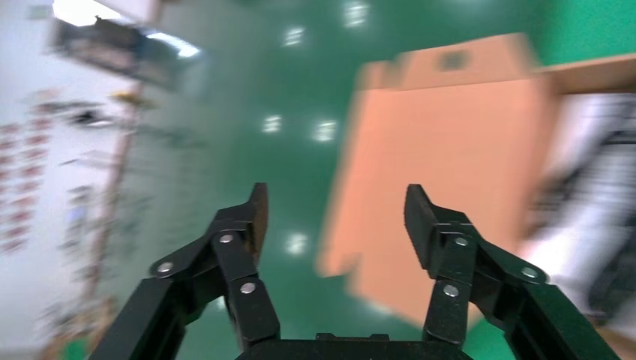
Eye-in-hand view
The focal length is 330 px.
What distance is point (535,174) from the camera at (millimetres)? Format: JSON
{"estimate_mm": 320}
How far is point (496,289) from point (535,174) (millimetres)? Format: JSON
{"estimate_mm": 267}
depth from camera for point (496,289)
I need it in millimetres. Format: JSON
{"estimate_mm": 107}
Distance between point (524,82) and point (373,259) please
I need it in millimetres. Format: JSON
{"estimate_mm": 276}
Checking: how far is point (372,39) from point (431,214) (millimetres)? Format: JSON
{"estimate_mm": 461}
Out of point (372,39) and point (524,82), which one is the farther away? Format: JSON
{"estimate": "point (372,39)"}
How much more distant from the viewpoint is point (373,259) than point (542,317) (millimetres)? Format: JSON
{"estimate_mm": 365}
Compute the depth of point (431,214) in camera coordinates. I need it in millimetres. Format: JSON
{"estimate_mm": 133}
